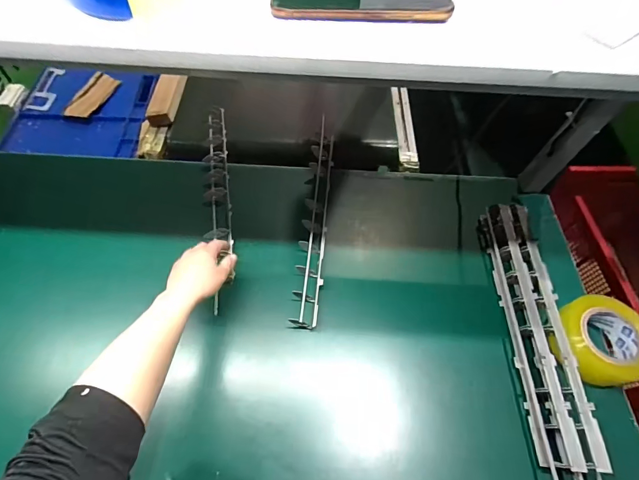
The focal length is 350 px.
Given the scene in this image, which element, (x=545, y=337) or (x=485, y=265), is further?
(x=485, y=265)

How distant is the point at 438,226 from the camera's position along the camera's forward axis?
27.36 inches

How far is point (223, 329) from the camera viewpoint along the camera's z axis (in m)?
0.571

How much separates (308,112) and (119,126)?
1.513 ft

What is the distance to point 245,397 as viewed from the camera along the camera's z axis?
52.3 centimetres

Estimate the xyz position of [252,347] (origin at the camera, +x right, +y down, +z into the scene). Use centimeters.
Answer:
(-10.9, 17.5, 56.3)

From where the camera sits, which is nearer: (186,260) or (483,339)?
(186,260)

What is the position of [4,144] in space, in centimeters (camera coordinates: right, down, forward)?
(-71.2, -21.5, 77.7)

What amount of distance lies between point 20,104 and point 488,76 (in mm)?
1082

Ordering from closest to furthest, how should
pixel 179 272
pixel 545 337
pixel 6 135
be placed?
pixel 179 272 → pixel 545 337 → pixel 6 135

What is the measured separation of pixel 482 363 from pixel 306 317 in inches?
11.19

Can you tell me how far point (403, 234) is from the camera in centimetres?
68.0

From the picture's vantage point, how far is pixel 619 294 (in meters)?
1.058

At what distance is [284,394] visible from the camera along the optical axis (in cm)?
53.7

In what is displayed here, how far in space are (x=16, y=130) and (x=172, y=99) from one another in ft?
1.275

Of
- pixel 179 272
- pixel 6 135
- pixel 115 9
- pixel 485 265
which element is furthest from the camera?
pixel 6 135

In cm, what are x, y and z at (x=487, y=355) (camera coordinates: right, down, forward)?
(26.5, 18.4, 56.5)

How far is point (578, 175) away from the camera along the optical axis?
124.4cm

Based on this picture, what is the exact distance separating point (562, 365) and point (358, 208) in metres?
0.410

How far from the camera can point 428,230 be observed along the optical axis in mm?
687

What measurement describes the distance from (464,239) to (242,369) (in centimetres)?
46.6

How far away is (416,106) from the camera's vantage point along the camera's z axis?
2069 mm

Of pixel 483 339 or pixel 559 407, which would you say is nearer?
pixel 559 407
